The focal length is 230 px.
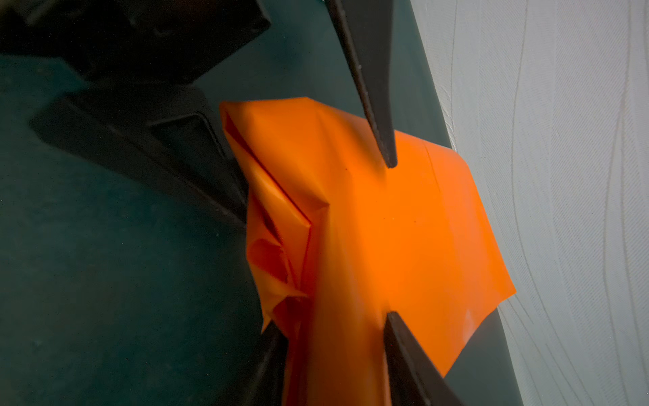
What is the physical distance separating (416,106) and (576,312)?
39.2cm

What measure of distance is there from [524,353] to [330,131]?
1.713 feet

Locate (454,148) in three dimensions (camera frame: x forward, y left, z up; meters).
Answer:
(0.464, -0.259, 0.097)

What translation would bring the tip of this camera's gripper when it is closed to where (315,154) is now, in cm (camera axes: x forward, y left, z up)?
(0.1, 0.6, 6.8)

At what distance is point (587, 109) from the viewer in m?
0.338

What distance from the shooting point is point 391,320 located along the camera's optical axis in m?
0.089

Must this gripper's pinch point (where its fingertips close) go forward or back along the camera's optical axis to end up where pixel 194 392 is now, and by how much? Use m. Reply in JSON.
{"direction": "forward", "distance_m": 0.021}

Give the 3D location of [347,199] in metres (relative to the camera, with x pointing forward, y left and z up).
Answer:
(0.097, -0.008, 0.000)

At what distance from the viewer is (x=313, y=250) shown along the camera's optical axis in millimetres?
87

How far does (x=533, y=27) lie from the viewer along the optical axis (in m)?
0.374

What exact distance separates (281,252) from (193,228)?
77 mm

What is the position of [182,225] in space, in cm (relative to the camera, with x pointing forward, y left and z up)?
(13.0, 8.4, -1.4)

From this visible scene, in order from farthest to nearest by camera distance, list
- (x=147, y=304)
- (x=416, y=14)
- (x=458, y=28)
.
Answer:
(x=416, y=14), (x=458, y=28), (x=147, y=304)

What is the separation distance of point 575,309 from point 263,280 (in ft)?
1.660

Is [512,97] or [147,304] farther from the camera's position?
[512,97]

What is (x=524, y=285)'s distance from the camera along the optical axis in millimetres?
393

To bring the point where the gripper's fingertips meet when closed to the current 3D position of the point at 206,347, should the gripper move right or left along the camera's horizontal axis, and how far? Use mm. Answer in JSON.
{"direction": "left", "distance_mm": 67}

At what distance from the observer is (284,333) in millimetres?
83

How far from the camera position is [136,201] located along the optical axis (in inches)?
4.69

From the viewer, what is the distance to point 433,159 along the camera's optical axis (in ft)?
0.659

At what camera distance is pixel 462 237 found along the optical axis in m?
0.196

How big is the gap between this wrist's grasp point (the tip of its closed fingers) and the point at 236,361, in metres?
0.075

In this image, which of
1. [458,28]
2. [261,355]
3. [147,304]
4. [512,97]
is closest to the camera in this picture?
[261,355]

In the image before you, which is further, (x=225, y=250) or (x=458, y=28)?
(x=458, y=28)

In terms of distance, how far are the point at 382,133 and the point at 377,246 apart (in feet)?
0.160

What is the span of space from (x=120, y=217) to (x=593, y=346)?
0.584m
